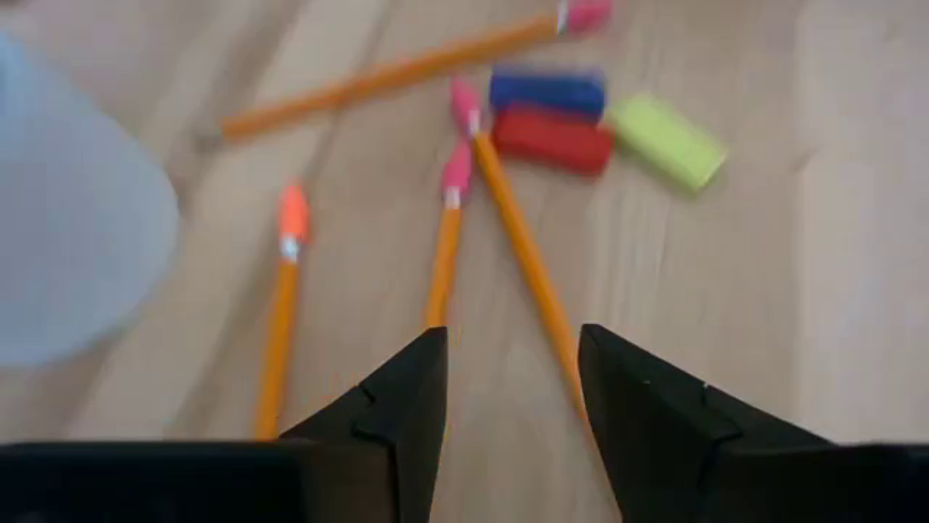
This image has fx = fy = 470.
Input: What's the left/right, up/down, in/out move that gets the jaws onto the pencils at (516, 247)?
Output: Right: 0.3 in, up: 0.0 in and forward: 2.7 in
